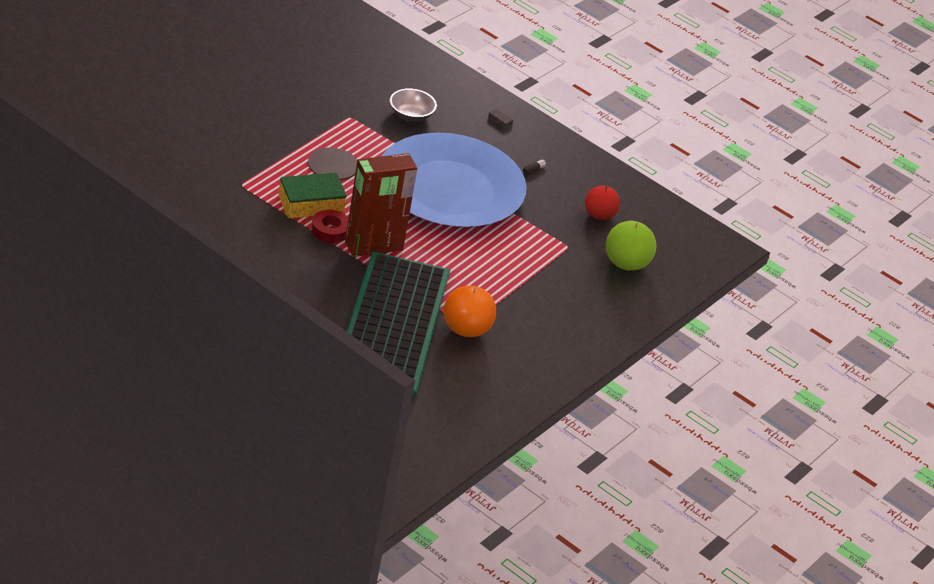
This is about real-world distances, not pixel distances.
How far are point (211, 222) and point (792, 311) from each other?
1.791 m

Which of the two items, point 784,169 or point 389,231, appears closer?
point 389,231

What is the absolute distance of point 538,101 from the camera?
5.230m

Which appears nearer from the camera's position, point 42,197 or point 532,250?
point 42,197

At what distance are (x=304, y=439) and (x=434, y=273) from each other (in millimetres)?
555

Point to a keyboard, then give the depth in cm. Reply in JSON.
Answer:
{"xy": [399, 310], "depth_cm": 328.2}

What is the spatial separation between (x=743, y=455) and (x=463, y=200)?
1.136 metres

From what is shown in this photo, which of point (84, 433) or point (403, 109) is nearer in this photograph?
point (84, 433)

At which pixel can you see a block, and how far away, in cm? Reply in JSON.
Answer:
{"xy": [500, 118], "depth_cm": 372.5}

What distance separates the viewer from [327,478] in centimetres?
289.6

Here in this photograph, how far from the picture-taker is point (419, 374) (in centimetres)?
318.3

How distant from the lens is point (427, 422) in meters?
3.129

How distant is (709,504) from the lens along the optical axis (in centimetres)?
425.0

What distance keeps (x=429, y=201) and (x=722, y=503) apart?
43.57 inches

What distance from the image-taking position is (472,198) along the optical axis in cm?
354.7

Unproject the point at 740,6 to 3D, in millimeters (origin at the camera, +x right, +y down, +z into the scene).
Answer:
(751, -783, 5722)

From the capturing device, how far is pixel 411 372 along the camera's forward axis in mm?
3179

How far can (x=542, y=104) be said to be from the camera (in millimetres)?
5226

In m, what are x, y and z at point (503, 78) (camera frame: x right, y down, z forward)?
(0.091, -0.540, 5.284)
